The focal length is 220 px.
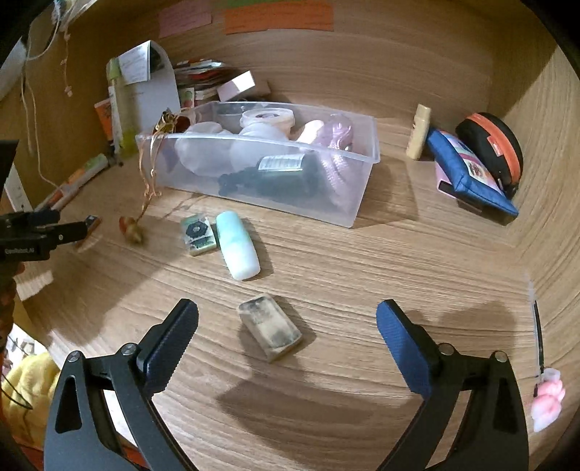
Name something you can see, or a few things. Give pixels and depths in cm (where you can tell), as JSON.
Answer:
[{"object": "clear bin", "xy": [365, 159]}, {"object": "pale green tube", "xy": [238, 246], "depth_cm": 16.6}, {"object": "worn grey block", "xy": [269, 327], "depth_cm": 12.4}, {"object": "small green packet", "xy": [198, 235], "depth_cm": 17.5}]

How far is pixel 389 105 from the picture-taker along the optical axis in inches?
12.60

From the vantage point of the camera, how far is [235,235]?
0.173m

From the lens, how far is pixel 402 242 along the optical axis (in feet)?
0.625

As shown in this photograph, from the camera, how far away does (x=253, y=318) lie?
12.7 centimetres

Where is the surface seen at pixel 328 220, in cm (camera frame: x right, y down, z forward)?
(3.9, -1.9, 20.4)

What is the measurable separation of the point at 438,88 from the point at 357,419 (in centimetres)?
46.9

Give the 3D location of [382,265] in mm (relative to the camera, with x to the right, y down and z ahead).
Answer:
(79, 20, 171)

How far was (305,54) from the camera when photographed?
296 millimetres

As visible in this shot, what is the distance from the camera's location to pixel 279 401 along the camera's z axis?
0.332 feet

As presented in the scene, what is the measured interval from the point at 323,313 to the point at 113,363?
0.409ft

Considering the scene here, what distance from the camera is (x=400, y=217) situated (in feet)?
0.711

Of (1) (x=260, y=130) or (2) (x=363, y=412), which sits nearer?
(2) (x=363, y=412)

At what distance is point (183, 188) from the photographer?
0.239m

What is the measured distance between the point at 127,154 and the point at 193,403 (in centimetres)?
44.9

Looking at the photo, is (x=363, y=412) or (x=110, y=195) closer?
(x=363, y=412)

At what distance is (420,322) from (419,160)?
12.61 inches

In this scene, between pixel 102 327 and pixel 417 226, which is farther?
pixel 417 226
